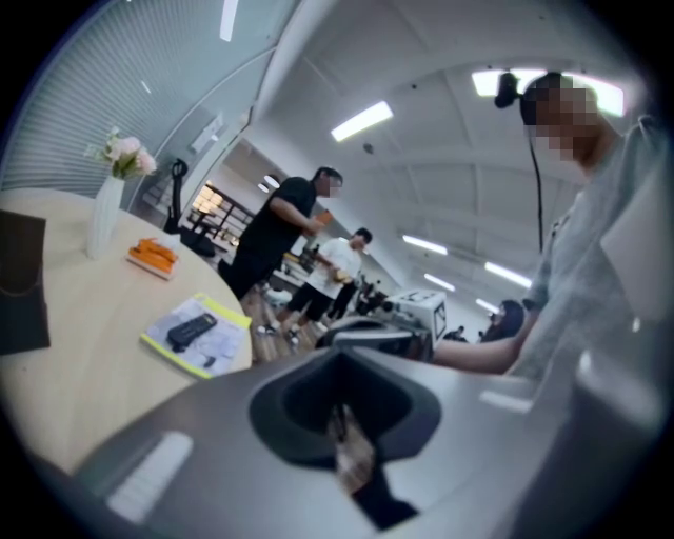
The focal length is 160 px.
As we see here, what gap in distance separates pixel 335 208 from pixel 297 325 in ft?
9.604

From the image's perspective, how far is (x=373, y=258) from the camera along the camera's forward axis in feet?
16.341

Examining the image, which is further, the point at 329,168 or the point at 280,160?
the point at 280,160

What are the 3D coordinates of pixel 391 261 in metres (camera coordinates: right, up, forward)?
(1.805, 0.282, 5.346)

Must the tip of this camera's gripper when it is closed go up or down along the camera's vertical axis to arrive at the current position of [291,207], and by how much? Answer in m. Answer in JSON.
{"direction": "up", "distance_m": 0.436}

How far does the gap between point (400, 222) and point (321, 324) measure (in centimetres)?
376.0

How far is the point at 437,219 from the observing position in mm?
3502

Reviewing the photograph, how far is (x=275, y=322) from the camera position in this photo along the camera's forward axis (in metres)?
1.696

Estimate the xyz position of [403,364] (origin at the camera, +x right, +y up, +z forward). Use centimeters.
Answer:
(3.1, -4.6, 6.7)

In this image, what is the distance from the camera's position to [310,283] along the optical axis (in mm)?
1618

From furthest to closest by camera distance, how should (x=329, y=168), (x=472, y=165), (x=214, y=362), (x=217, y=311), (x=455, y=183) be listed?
(x=455, y=183), (x=472, y=165), (x=329, y=168), (x=217, y=311), (x=214, y=362)

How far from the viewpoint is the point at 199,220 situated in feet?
4.838

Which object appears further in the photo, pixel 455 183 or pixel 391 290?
pixel 391 290

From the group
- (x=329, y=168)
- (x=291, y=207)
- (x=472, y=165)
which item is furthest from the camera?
(x=472, y=165)

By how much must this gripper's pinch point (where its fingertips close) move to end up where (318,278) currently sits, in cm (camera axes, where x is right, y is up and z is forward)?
(-21.9, -3.6, 150.4)

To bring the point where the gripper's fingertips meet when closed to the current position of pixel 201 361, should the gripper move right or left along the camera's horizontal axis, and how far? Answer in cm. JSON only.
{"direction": "left", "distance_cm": 28.1}

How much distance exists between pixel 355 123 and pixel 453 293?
17.702 ft

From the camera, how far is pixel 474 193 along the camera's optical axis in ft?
7.378

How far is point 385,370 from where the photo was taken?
6.6 centimetres

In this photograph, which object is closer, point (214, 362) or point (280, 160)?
point (214, 362)

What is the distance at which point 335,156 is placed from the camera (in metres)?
3.300

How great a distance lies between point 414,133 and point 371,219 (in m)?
2.585

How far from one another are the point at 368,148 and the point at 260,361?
2987mm

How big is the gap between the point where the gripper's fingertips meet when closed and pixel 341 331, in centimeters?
6.0

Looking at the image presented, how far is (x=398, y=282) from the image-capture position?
220.05 inches

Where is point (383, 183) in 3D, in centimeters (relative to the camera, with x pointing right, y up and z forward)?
(113.5, 219.4, 367.1)

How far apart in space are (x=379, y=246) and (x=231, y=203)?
422.9 cm
